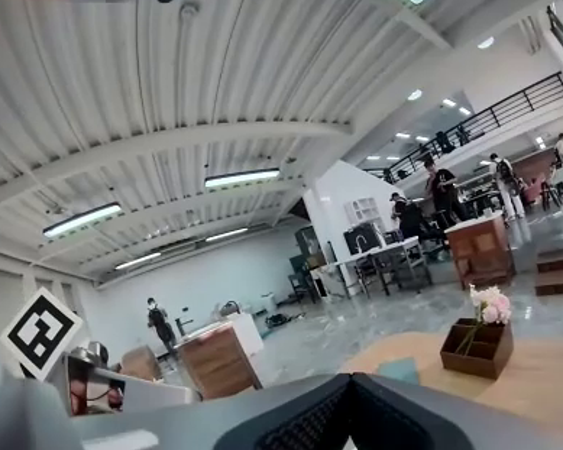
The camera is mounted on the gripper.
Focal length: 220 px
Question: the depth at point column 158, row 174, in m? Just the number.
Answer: 3.09

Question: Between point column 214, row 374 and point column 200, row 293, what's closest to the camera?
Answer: point column 214, row 374

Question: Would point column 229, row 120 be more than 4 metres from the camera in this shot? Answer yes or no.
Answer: No

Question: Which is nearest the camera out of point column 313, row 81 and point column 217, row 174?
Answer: point column 313, row 81

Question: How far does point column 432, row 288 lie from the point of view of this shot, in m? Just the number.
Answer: 2.39

